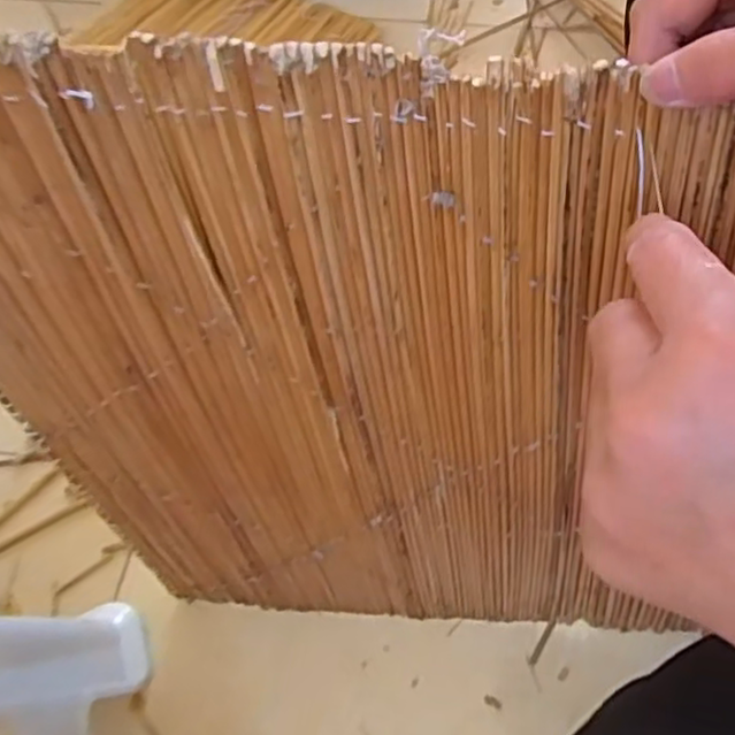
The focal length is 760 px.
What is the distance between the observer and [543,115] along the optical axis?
23.5 cm

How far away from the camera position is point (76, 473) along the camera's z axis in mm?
505

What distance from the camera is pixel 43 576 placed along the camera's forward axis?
72.1 centimetres

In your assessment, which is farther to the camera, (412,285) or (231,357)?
(231,357)

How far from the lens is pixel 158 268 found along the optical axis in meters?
0.333

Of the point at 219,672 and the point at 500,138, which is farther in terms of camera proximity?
the point at 219,672

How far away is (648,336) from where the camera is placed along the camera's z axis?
182mm

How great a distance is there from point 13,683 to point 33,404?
0.206 m

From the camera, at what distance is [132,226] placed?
31.5cm

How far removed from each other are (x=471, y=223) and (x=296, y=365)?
5.08 inches

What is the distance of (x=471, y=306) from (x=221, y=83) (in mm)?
134

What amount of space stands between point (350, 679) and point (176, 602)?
0.513 feet

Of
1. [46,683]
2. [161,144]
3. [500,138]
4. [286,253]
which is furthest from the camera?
[46,683]

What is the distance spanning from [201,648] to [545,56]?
703mm

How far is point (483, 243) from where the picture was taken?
11.18 inches

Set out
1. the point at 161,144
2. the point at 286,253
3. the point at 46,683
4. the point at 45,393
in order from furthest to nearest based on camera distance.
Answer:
the point at 46,683 → the point at 45,393 → the point at 286,253 → the point at 161,144

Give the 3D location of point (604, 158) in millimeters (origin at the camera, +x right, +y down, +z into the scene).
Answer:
(83, -73, 245)

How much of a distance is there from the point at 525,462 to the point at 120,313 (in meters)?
0.216

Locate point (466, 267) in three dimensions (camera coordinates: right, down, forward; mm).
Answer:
(42, -42, 301)

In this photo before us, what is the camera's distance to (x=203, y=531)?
0.551 meters

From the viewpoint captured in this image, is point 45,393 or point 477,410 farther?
point 45,393

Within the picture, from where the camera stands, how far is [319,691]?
646mm

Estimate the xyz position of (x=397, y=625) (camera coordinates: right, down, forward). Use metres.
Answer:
(0.032, 0.198, 0.648)
